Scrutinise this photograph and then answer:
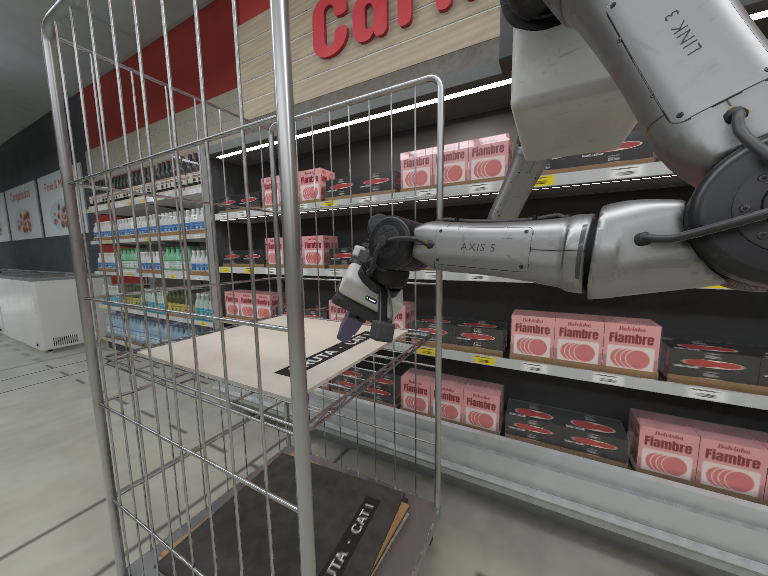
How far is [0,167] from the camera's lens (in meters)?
6.628

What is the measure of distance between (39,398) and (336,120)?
10.475 ft

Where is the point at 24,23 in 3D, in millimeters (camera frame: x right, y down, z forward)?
(-3756, -2764, 3105)

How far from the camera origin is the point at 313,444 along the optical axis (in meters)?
1.765

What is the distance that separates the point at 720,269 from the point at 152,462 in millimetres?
2287

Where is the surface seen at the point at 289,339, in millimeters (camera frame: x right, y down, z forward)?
(-137, 75, 432)

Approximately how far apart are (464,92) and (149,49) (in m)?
4.264

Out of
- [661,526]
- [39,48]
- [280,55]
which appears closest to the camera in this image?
[280,55]

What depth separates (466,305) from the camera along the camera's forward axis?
153.0cm

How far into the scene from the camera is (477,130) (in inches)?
55.56

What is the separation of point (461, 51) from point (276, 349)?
5.380 feet

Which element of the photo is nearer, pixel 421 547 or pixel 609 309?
pixel 421 547

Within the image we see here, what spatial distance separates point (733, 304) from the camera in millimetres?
1072

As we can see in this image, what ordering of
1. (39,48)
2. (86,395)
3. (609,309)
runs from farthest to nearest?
(39,48) > (86,395) > (609,309)

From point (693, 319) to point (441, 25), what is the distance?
173.4 cm

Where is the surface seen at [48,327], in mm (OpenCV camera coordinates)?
(-3929, 463, 3480)

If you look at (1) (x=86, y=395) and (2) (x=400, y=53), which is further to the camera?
(1) (x=86, y=395)

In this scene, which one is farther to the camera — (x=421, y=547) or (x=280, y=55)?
(x=421, y=547)

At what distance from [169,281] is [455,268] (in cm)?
439.7

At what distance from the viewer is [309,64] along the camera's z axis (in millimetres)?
1903

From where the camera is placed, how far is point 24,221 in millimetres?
6201

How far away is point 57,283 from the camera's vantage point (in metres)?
3.528

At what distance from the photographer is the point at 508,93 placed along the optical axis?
1.224 metres
